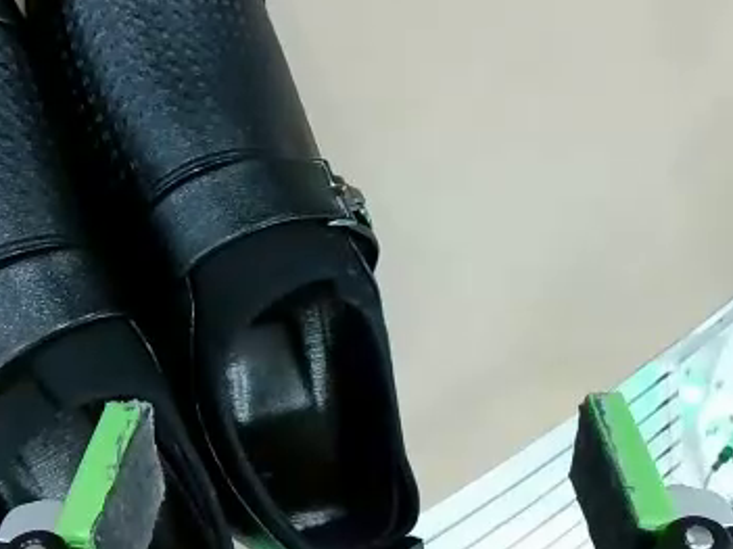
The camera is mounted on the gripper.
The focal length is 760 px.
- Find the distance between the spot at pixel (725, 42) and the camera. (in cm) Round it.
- 45 cm or so.
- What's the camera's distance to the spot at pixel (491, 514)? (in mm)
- I'd estimate 594 mm.
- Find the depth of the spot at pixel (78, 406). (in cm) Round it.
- I'd say 17 cm.
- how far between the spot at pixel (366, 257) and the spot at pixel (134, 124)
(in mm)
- It's about 79 mm.
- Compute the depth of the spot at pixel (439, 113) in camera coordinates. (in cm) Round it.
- About 33 cm.
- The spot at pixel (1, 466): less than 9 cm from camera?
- No
